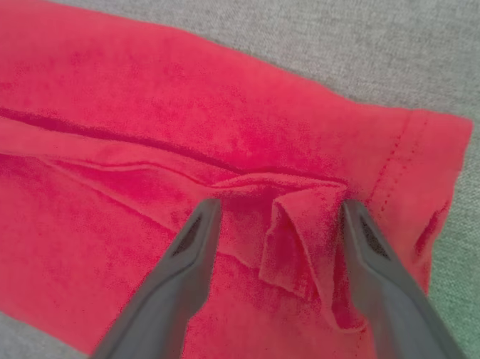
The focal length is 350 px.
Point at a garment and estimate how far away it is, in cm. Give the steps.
Location: (39, 132)
Opposite edges: (57, 336), (154, 25)
Size in pixels = sqrt((154 - 57)^2 + (336 - 25)^2) = 326 px
Actual size ≈ 13.5 cm
Distance from the camera = focal length * actual size / size in pixels = 350 * 13.5 / 326 = 14.5 cm
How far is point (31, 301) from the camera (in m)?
0.146
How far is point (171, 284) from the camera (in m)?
0.076
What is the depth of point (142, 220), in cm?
13.9
